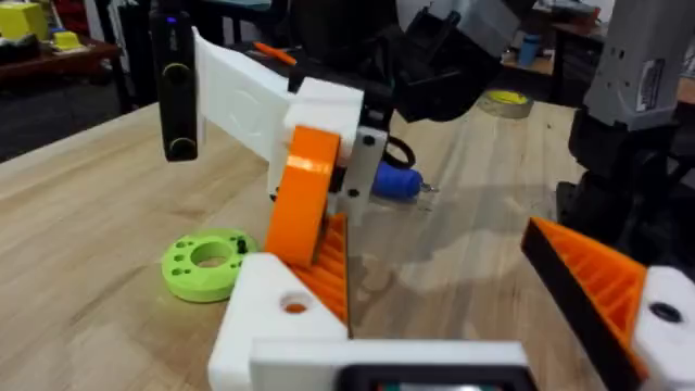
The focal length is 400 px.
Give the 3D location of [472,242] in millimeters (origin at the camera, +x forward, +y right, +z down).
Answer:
(451, 147, 49)

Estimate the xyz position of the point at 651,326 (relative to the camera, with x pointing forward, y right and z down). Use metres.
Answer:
(0.131, 0.102, 0.042)

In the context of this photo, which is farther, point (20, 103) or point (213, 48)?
point (20, 103)

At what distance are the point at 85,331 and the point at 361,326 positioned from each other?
0.746 ft

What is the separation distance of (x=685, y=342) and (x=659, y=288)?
0.078ft

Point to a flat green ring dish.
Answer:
[209, 264]

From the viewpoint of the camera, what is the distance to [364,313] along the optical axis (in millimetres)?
357

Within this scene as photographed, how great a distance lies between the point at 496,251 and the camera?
44.1cm

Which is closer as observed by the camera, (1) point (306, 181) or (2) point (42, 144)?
(1) point (306, 181)

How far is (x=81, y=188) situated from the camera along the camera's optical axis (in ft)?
1.61

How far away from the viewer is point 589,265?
0.18 metres

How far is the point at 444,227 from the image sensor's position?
18.57 inches

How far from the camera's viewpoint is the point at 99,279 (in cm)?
37.0

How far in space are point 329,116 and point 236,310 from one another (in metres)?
0.11

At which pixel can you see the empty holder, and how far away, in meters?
(185,285), 0.345 meters

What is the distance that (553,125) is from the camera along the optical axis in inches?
30.32

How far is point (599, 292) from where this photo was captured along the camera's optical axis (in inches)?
6.85

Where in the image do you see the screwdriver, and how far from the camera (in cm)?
(393, 180), 49.0 cm

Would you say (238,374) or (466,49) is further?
(466,49)

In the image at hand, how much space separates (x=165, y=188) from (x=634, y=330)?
1.629ft
